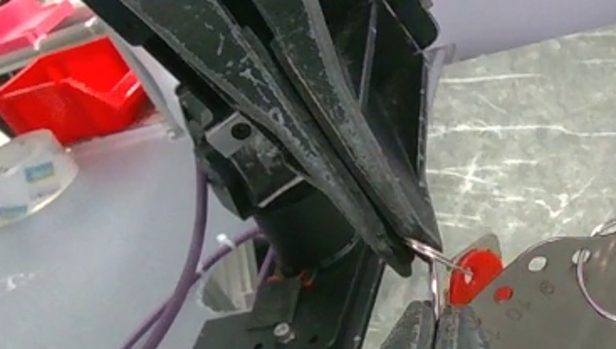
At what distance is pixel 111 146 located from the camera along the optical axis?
35.41 inches

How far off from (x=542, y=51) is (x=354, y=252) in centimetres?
28.8

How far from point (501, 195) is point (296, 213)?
14.4cm

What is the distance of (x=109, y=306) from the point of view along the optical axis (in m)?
0.611

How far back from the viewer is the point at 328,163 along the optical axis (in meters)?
0.162

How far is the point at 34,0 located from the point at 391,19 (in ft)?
4.213

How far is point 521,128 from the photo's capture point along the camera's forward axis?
22.12 inches

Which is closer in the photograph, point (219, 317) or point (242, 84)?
point (242, 84)

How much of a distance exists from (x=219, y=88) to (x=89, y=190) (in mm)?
671

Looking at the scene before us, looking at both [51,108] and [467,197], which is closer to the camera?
[467,197]

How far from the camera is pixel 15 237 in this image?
0.805m

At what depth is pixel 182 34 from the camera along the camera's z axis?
174 millimetres

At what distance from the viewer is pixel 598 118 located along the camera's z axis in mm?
526

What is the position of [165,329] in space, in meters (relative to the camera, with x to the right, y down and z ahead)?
(-0.090, 0.102, 0.500)

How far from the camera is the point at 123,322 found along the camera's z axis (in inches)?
22.86

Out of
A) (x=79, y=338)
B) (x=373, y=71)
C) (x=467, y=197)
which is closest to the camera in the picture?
(x=373, y=71)

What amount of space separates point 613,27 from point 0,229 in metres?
0.650

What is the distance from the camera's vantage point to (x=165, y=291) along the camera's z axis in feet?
1.937

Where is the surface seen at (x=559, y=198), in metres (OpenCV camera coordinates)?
(0.169, 0.016, 0.470)

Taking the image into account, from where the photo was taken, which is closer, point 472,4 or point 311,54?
point 311,54

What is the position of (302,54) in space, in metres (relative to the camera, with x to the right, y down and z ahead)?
(0.000, -0.026, 0.164)

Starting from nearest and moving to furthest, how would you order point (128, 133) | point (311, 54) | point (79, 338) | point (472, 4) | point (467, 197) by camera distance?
point (311, 54)
point (467, 197)
point (79, 338)
point (472, 4)
point (128, 133)

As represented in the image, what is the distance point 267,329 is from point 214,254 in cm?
12.9
